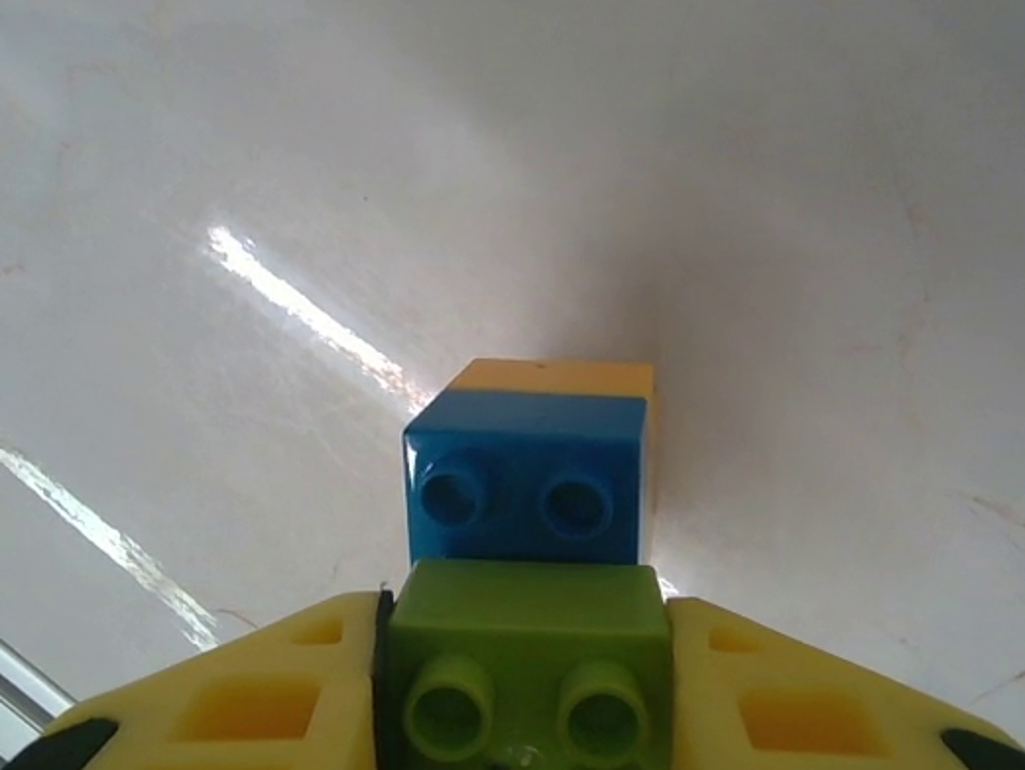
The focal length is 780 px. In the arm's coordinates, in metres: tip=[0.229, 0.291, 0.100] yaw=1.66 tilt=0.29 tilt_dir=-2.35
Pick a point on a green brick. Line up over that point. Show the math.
Green brick: pixel (526, 686)
Going straight down, the gripper lands at: (526, 637)
Offset right in the image ≈ 0.002 m
Offset up in the image ≈ 0.003 m
Image right, in the arm's axes = (cos(yaw), sin(yaw)) = (cos(1.66), sin(1.66)) = (-0.089, 0.996)
Image up, in the arm's axes = (-sin(yaw), cos(yaw)) = (-0.996, -0.089)
Move = offset right · image right + offset up · image up = 0.002 · (-0.089, 0.996) + 0.003 · (-0.996, -0.089) = (-0.003, 0.002) m
Target = tip + move = (0.229, 0.291) + (-0.003, 0.002) = (0.226, 0.293) m
Length of the move = √((-0.003)² + 0.002²) = 0.004 m
Lined up to begin with (within 0.02 m)? 0.004 < 0.02, so yes
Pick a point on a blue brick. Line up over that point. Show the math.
Blue brick: pixel (516, 477)
Going straight down, the gripper lands at: (526, 637)
Offset right in the image ≈ -0.003 m
Offset up in the image ≈ 0.017 m
Image right, in the arm's axes = (cos(yaw), sin(yaw)) = (cos(1.66), sin(1.66)) = (-0.089, 0.996)
Image up, in the arm's axes = (-sin(yaw), cos(yaw)) = (-0.996, -0.089)
Move = offset right · image right + offset up · image up = -0.003 · (-0.089, 0.996) + 0.017 · (-0.996, -0.089) = (-0.017, -0.005) m
Target = tip + move = (0.229, 0.291) + (-0.017, -0.005) = (0.212, 0.286) m
Length of the move = √((-0.017)² + (-0.005)²) = 0.018 m
Lined up to begin with (within 0.02 m)? 0.018 < 0.02, so yes
